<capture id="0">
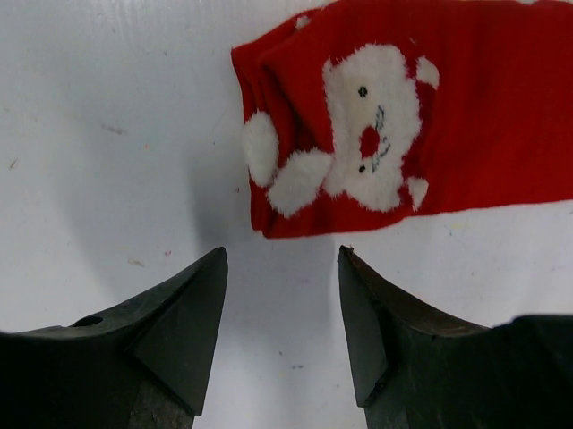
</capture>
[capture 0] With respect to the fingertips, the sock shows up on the right side of the frame.
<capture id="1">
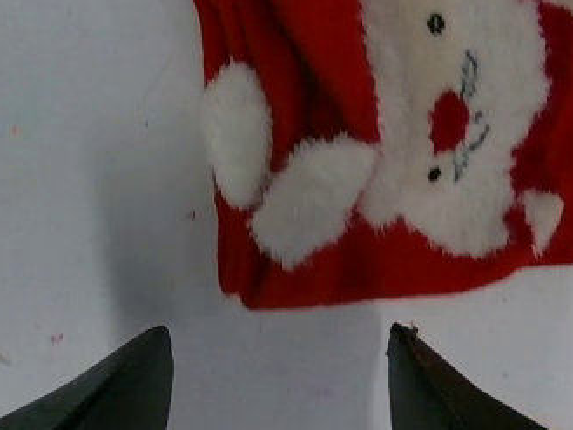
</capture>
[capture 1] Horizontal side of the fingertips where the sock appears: right
